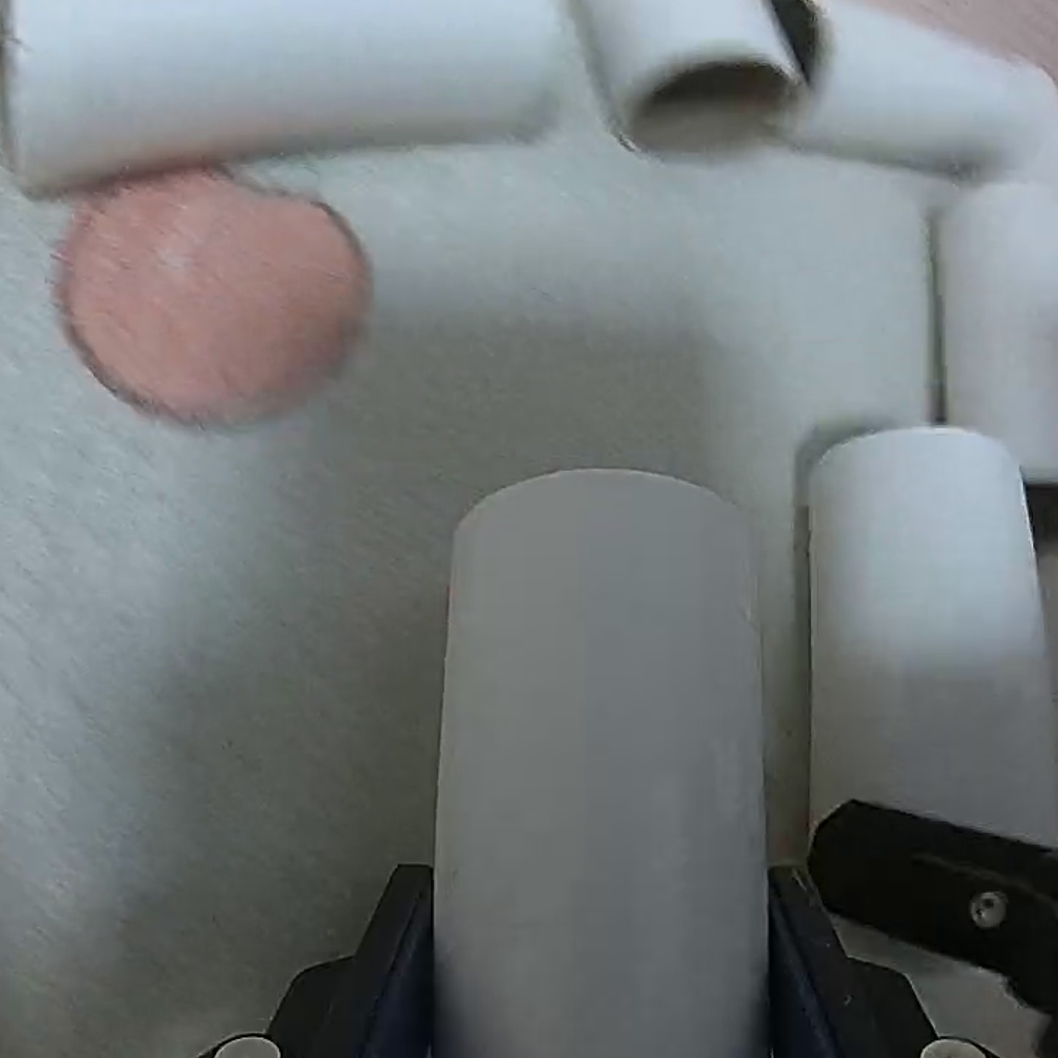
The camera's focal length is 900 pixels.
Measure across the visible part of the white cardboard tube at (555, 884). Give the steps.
Real size ~ 4.0 cm
Edge pixels: (435, 883), (764, 886)
Size in pixels = sqrt((764 - 435)**2 + (886 - 883)**2) = 329 px
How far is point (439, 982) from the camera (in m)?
0.10
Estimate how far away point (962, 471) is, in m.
0.16
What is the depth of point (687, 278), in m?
0.18
